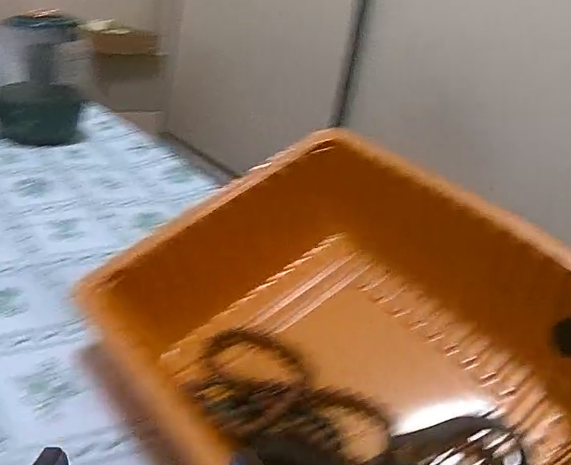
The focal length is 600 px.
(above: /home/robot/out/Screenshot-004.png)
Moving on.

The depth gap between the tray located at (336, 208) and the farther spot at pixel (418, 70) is 37.7 inches.
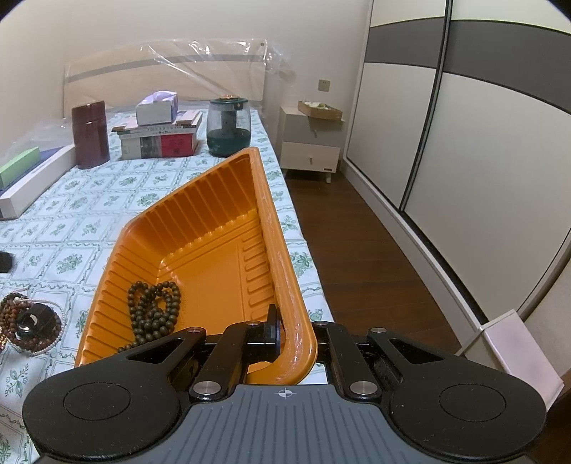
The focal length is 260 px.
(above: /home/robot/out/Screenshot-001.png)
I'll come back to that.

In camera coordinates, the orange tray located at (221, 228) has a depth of 12.3 inches.
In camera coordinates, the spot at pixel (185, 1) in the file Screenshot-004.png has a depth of 78.3 inches.
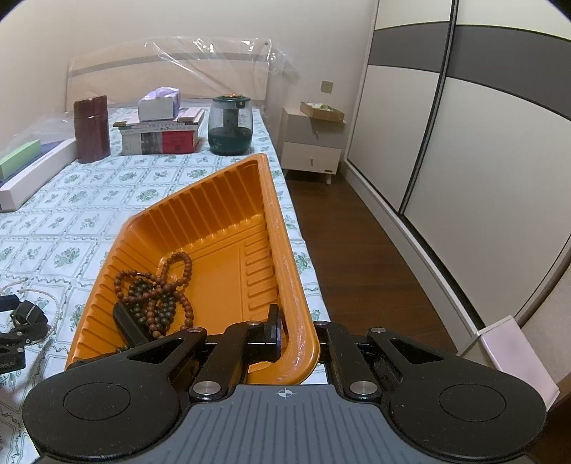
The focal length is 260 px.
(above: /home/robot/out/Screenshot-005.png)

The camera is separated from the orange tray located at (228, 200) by 12.2 inches.
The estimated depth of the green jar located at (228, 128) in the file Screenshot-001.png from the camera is 25.1 inches.
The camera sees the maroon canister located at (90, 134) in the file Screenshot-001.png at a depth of 21.3 inches.
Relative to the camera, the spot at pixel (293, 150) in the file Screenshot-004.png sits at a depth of 15.4 inches.
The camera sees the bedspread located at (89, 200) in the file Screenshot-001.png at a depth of 17.4 inches.
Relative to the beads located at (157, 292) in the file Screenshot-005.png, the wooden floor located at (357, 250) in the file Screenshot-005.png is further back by 41.4 inches.
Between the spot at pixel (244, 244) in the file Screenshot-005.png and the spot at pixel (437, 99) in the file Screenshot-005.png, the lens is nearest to the spot at pixel (244, 244) in the file Screenshot-005.png.
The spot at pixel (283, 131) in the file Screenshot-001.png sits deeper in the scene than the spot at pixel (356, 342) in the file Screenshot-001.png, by 59.2 inches.
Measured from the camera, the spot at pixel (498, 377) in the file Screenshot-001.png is 1.9 inches away.
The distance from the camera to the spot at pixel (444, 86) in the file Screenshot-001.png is 35.4 inches.
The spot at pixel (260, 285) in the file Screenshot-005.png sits 8.9 inches from the camera.
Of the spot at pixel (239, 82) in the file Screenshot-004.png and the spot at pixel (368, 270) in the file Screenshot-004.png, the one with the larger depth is the spot at pixel (239, 82) in the file Screenshot-004.png.
